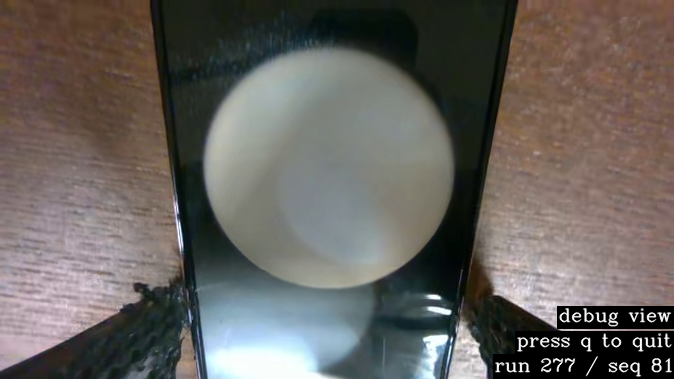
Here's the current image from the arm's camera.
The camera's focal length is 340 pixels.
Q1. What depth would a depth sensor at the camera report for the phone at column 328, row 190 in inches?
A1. 3 inches

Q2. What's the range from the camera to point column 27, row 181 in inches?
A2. 3 inches

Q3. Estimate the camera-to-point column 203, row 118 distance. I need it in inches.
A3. 3 inches

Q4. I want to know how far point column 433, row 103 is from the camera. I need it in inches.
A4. 3 inches

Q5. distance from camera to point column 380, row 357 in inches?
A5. 4 inches

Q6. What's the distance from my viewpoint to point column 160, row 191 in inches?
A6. 3 inches

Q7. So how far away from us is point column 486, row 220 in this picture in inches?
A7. 4 inches

